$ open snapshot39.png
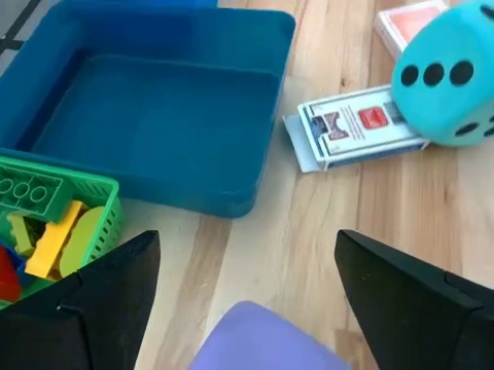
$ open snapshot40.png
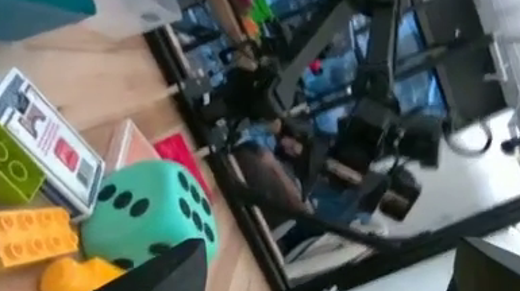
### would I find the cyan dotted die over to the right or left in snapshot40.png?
Left.

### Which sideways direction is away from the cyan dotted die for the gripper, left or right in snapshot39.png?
Left.

